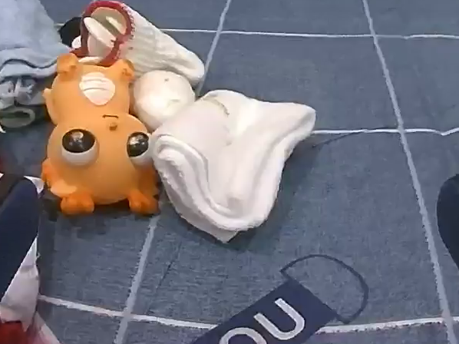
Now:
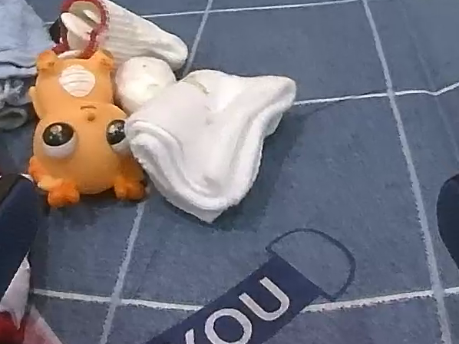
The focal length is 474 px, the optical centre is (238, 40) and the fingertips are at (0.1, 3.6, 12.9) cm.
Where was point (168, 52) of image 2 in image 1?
[186, 68]
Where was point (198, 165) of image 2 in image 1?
[221, 185]
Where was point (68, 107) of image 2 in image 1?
[89, 114]
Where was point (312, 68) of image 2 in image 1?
[322, 99]
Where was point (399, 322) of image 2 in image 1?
out of view
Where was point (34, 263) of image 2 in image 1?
[42, 269]
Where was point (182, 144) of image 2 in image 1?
[207, 163]
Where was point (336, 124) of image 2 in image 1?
[349, 155]
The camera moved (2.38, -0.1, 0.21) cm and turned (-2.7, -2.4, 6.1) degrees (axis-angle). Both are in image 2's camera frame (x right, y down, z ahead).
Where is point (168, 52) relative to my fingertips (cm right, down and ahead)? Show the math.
Match in image 1: (186, 68)
Lens distortion: small
With the camera's turn undone = (186, 68) rotated by (2.7, 2.4, -6.1) degrees = (208, 50)
Disparity in x = 208 - 168 = 40 px
Pixels from centre = 208 - 238 = -30 px
Depth = (focal length * move right - pixels from centre * move ahead) / disparity = (474 * 2.38 - (-30) * 0.21) / 40 = (1128.12 - (-6.3)) / 40 = 1134.42 / 40 = 28.4 cm
Right of the camera = (x - centre x) * depth / focal length = (168 - 238) * 28.4 / 474 = -4.2 cm
Down from the camera = (y - centre y) * depth / focal length = (52 - 40) * 28.4 / 474 = 0.7 cm
From the fingertips = (right, down, depth) - fingertips = (-4.2, 0.7, 28.4) - (0.1, 3.6, 12.9) = (-4.3, -2.9, 15.5) cm
Between the fingers? no
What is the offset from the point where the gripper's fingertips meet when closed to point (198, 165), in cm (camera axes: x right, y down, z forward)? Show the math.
Match in image 1: (221, 185)
Lens distortion: small
With the camera's turn undone = (221, 185) rotated by (2.7, 2.4, -6.1) degrees = (255, 161)
Disparity in x = 255 - 198 = 57 px
Pixels from centre = 255 - 238 = 17 px
Depth = (focal length * move right - pixels from centre * move ahead) / disparity = (474 * 2.38 - 17 * 0.21) / 57 = (1128.12 - 3.57) / 57 = 1124.55 / 57 = 19.7 cm
Right of the camera: about -1.7 cm
Down from the camera: about 5.4 cm
From the fingertips = (right, down, depth) - fingertips = (-1.7, 5.4, 19.7) - (0.1, 3.6, 12.9) = (-1.8, 1.8, 6.8) cm
Between the fingers? no
